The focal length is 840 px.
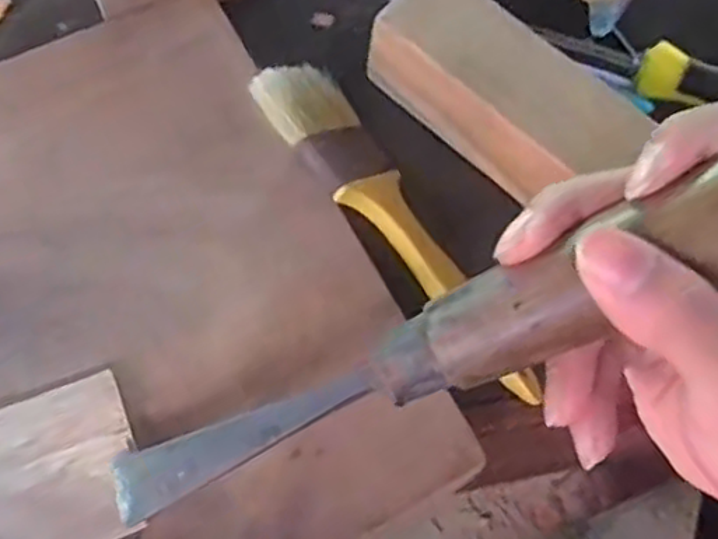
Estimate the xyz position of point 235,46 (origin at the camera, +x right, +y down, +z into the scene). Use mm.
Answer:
(-56, -101, 378)

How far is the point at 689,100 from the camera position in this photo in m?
0.397

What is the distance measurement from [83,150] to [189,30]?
0.247 feet

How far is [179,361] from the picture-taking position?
12.65 inches

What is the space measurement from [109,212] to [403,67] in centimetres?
14.4

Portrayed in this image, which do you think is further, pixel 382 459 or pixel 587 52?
pixel 587 52

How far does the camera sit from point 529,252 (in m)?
0.236

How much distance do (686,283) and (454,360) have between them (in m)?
0.065

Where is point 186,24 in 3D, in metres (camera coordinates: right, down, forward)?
(-0.078, -0.111, 0.374)

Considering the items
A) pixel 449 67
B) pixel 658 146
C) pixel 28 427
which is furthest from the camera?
pixel 449 67

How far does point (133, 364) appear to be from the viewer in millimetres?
319

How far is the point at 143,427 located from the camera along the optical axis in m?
0.311

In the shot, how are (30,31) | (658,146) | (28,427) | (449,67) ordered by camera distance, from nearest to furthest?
(658,146) < (28,427) < (449,67) < (30,31)

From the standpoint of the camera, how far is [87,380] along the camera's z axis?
1.033 ft

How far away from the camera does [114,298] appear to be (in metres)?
0.325

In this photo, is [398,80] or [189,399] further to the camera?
[398,80]

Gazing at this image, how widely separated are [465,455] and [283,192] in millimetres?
126

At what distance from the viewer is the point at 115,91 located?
352mm

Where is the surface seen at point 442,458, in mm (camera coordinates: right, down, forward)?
(31, 70, 318)

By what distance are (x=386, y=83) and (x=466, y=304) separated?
0.185 m

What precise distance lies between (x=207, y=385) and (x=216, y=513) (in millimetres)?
47

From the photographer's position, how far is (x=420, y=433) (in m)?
0.320

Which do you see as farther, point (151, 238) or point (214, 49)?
point (214, 49)
